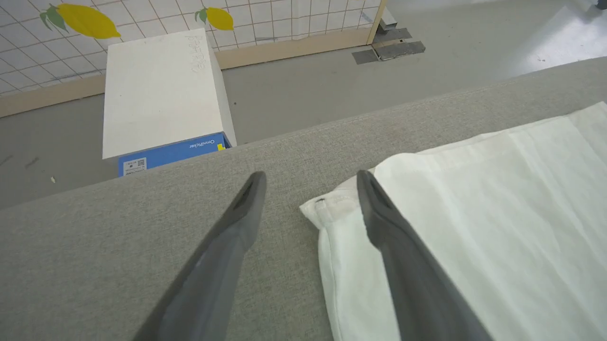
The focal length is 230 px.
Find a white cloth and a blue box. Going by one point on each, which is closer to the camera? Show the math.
White cloth: at (498, 195), depth ≈ 18.4 cm
Blue box: at (157, 157), depth ≈ 43.5 cm
Compare the depths: 18.4 < 43.5
Closer to the camera: white cloth
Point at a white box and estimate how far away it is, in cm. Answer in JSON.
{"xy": [167, 107], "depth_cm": 46.5}
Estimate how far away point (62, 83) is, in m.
0.563
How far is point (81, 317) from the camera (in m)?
0.144
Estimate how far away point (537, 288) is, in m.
0.154
